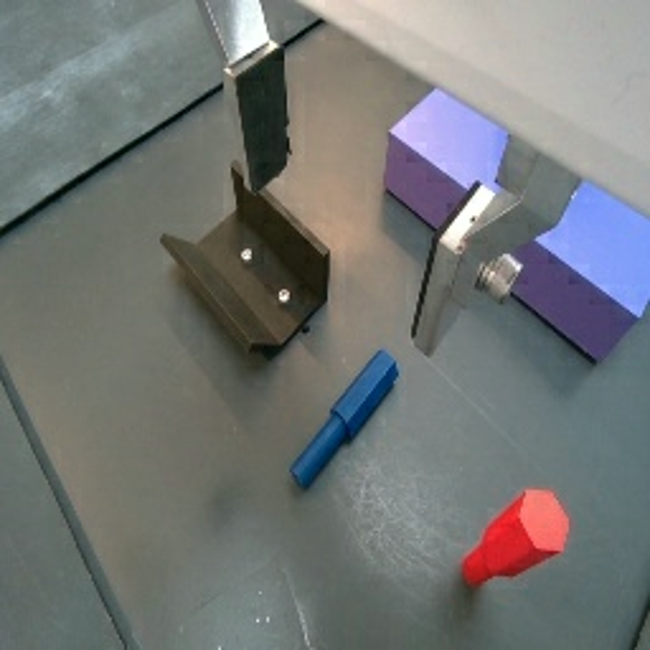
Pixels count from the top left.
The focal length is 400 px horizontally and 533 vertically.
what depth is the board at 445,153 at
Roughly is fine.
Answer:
0.36 m.
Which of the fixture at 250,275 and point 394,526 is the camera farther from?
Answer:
The fixture at 250,275.
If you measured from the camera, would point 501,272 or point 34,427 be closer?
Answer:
Point 501,272.
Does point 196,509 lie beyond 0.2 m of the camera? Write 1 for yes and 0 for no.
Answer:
1
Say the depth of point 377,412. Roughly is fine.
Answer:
0.31 m.
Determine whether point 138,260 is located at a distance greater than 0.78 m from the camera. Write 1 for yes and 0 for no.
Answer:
0
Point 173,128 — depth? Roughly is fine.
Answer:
0.46 m.
